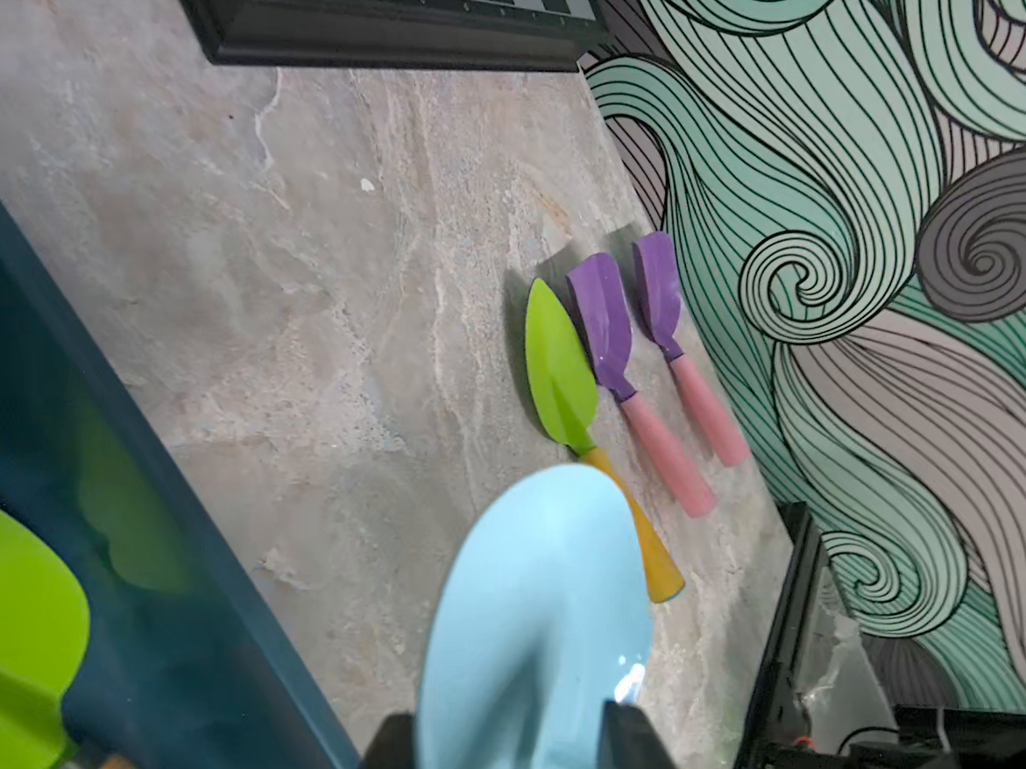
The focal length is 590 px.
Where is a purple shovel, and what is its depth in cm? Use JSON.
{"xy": [600, 295], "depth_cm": 43.2}
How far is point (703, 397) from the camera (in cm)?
51.6
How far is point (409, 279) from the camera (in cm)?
32.7
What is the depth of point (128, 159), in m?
0.233
